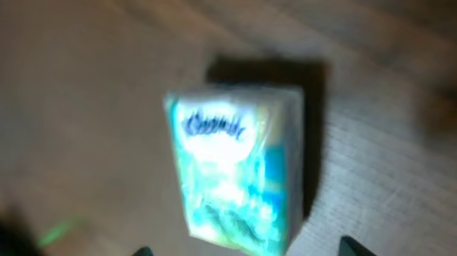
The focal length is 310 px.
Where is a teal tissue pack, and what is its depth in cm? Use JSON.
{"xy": [236, 124], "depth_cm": 11.1}
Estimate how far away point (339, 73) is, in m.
0.11
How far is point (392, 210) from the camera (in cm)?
12.6
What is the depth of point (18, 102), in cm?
26.0
